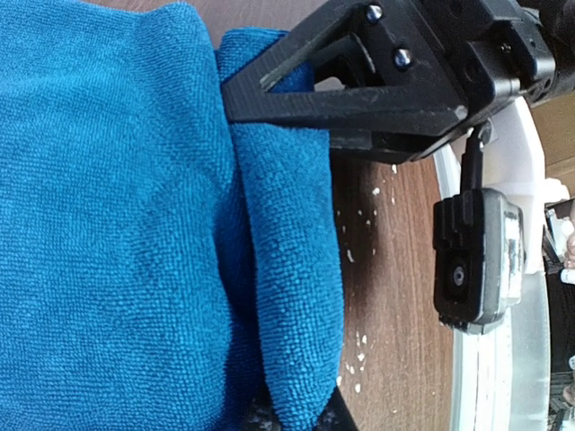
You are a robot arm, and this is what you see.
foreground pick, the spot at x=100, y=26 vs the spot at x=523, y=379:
The spot at x=100, y=26.
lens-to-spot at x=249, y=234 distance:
9.3 cm.
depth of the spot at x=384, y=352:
13.8 cm.
